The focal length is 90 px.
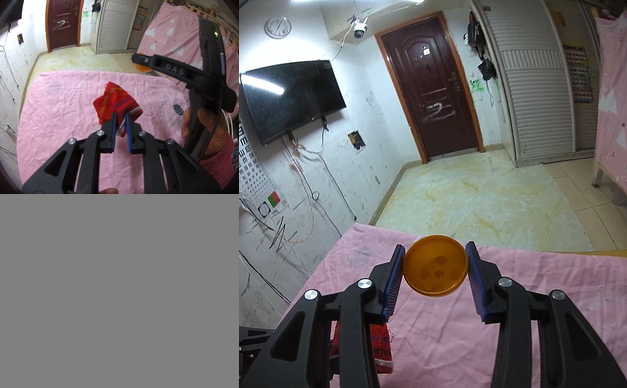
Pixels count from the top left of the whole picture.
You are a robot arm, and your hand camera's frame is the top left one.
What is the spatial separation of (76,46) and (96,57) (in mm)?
834

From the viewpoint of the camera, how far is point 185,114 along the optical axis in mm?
113

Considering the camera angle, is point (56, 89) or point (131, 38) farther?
point (131, 38)

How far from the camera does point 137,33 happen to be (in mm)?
1901

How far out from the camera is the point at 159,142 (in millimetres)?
70

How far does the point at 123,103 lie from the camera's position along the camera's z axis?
12.8 centimetres

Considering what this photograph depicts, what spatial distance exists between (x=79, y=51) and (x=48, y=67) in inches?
32.81

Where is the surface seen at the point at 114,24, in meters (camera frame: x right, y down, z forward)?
(-0.121, -1.422, 1.479)

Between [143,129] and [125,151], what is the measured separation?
0.230 ft

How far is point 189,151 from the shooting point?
0.10 metres

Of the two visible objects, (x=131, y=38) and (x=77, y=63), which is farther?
(x=131, y=38)

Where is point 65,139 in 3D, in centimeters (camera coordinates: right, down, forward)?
(-11.6, 9.5, 14.9)

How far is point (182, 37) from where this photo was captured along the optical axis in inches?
35.93

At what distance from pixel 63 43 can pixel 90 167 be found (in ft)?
8.52

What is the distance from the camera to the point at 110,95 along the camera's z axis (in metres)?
0.14

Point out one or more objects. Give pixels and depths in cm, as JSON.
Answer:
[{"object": "pink sheet", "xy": [67, 113], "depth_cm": 18.8}, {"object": "crumpled red cloth scrap", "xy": [113, 101], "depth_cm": 13.0}, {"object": "orange cup", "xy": [142, 67], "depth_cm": 15.7}]

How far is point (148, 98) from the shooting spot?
0.902 ft

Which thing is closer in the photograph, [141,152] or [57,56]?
[141,152]
